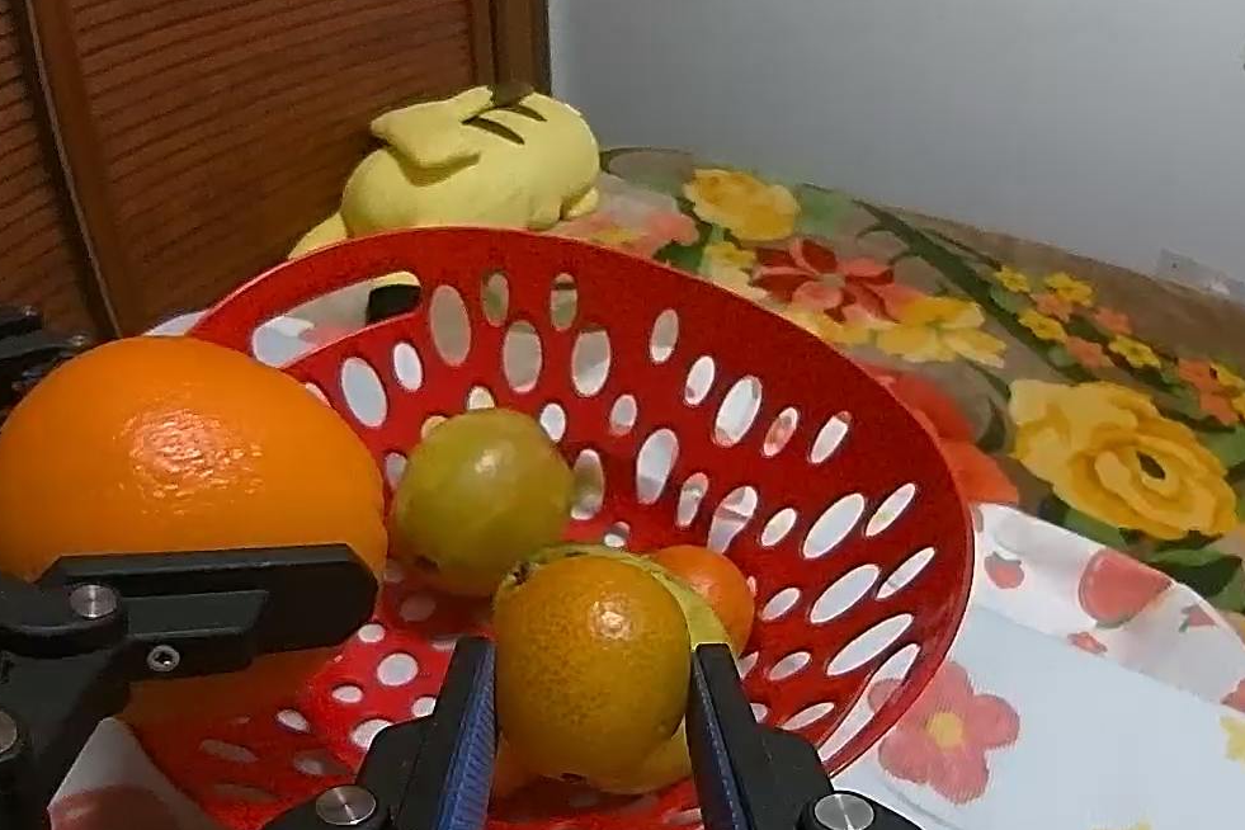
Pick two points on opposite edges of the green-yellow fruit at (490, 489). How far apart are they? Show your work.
Actual size ≈ 6.5 cm
Endpoints: (442, 588), (528, 415)
Size in the image = sqrt((528 - 442)^2 + (588 - 415)^2) = 193 px
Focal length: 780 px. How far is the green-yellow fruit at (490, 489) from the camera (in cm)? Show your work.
Depth = focal length * actual size / size in the image = 780 * 6.5 / 193 = 26.3 cm
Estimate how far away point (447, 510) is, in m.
0.246
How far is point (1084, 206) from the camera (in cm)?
159.0
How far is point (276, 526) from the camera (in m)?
0.131
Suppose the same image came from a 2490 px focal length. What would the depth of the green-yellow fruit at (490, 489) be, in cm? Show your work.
Depth = focal length * actual size / size in the image = 2490 * 6.5 / 193 = 83.9 cm
